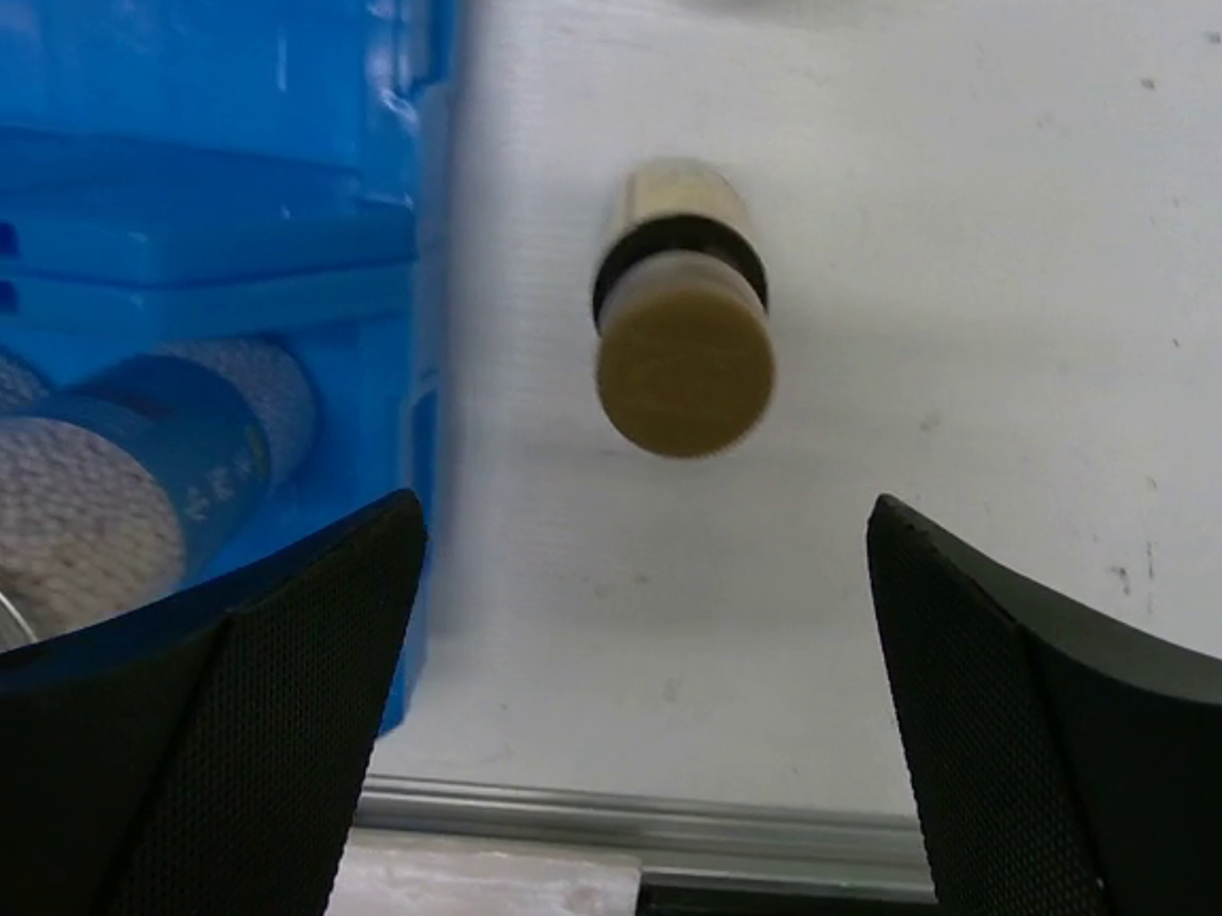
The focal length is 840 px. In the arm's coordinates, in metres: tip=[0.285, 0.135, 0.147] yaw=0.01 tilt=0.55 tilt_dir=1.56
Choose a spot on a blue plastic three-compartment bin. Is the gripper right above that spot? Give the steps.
Blue plastic three-compartment bin: at (226, 64)
Going straight down, the gripper lands at: (655, 331)
Offset right in the image ≈ -0.127 m
Offset up in the image ≈ 0.081 m
Image right, in the arm's axes = (cos(yaw), sin(yaw)) = (cos(0.01), sin(0.01)) = (1.000, 0.010)
Image up, in the arm's axes = (-sin(yaw), cos(yaw)) = (-0.010, 1.000)
Move = offset right · image right + offset up · image up = -0.127 · (1.000, 0.010) + 0.081 · (-0.010, 1.000) = (-0.128, 0.080) m
Target = tip + move = (0.285, 0.135) + (-0.128, 0.080) = (0.157, 0.215) m
Distance to move = √((-0.128)² + 0.080²) = 0.151 m
Lined up (within 0.02 m)? 0.151 ≥ 0.02, so no
